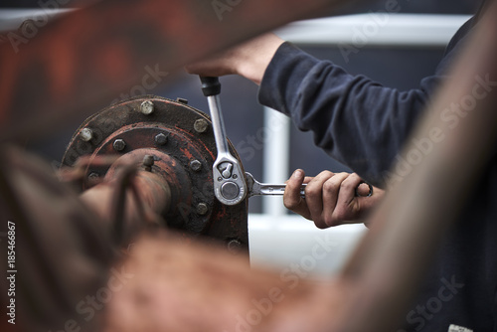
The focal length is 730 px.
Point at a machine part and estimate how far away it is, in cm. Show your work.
Position in the image: (164, 159)
Edge pixels: (96, 113), (246, 221)
Apparent size = √((246 − 96)² + (221 − 113)²) = 185 px
True size ≈ 30.0 cm
Depth = focal length × true size ÷ apparent size = 730 × 30.0 ÷ 185 = 118.4 cm
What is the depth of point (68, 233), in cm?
61.6
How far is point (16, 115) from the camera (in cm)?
55.9
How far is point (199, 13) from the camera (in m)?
0.564
